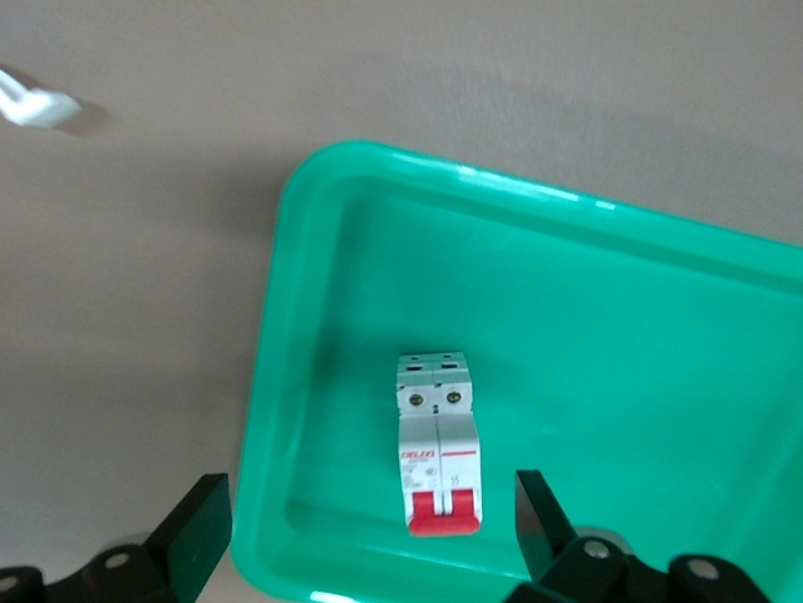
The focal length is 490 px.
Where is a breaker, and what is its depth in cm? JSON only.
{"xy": [438, 460], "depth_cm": 21.3}
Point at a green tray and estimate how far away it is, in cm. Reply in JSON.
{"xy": [651, 377], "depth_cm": 26.8}
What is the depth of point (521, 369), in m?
0.268
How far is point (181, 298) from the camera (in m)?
0.262
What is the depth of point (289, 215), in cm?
22.2
